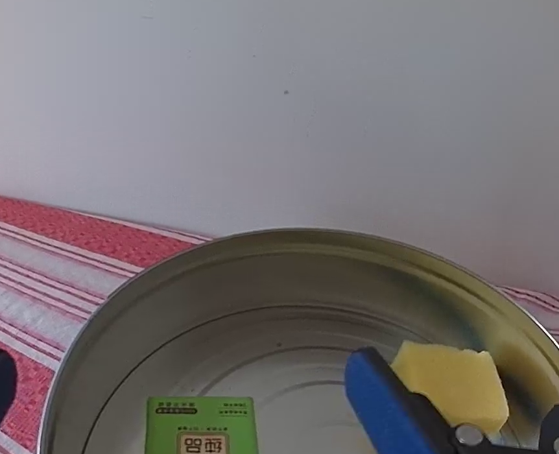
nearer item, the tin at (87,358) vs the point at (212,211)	The tin at (87,358)
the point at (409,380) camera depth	7.9 in
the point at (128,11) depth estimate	10.7 in
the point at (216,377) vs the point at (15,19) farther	The point at (15,19)
